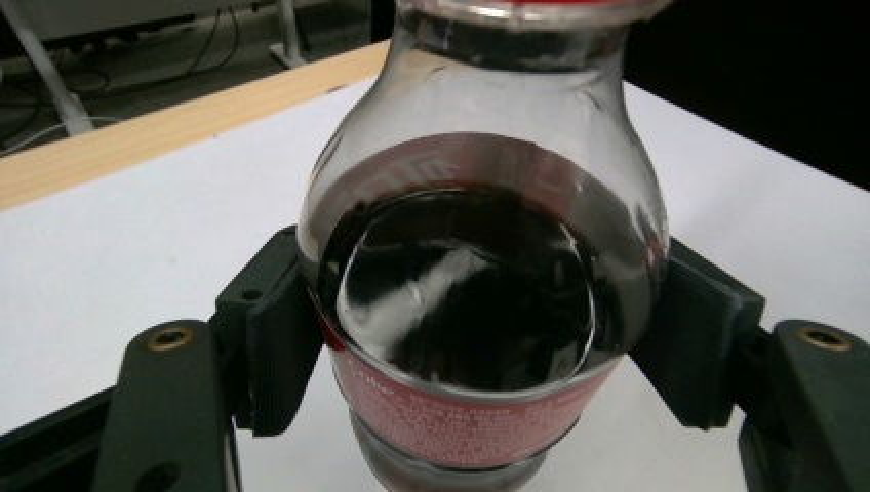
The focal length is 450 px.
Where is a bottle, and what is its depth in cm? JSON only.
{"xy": [481, 230], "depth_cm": 6.5}
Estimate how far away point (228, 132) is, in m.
0.371
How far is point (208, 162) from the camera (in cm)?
34.2
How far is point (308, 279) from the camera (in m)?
0.081
